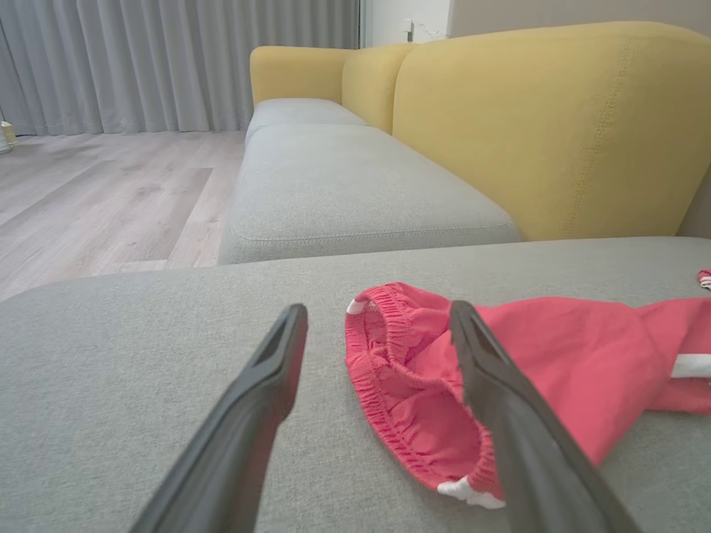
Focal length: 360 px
Of the surface at (658, 292) and the surface at (209, 82), which lies nearer to the camera? Return JSON.
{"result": "surface at (658, 292)"}
Which object has the greater depth, the floor at (66, 192) or the surface at (418, 307)? Return JSON.
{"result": "floor at (66, 192)"}
Compare the surface at (229, 257) with the surface at (548, 445): which one is closer to the camera? Return JSON.
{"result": "surface at (548, 445)"}
